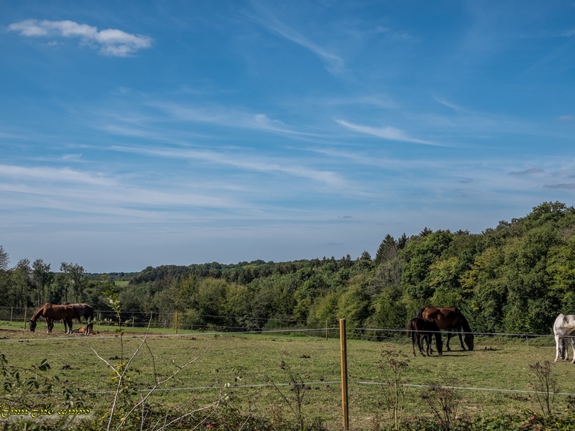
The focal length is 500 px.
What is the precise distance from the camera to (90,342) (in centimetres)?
1665

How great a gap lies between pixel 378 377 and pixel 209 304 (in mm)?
39554

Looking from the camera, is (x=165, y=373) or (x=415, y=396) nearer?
(x=415, y=396)

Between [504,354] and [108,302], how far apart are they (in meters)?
14.8

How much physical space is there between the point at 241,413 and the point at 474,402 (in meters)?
3.67

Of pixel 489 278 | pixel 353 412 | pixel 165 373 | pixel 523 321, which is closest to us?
pixel 353 412

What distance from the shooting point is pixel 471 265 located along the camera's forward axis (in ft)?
113

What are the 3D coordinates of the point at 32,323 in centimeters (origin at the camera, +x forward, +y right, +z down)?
(2172, -1101, 468)

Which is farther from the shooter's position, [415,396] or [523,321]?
[523,321]

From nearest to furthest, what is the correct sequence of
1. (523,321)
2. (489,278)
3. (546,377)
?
(546,377), (523,321), (489,278)

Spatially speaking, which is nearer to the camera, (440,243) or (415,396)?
(415,396)

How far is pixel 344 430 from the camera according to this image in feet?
17.7

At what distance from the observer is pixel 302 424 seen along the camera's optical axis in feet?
16.1

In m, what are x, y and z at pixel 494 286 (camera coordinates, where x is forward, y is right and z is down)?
(28.39, 11.84, 4.09)

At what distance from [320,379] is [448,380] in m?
2.55

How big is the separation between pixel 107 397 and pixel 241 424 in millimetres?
3342

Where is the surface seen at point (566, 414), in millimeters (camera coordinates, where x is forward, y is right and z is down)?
(5833, 3281, 2336)

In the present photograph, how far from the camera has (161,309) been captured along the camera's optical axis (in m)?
51.5

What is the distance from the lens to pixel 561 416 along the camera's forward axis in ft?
17.5

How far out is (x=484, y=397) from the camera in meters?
7.74

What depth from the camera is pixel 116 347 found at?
15036 mm

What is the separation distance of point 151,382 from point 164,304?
4559cm

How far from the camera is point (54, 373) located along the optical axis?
9.46 m
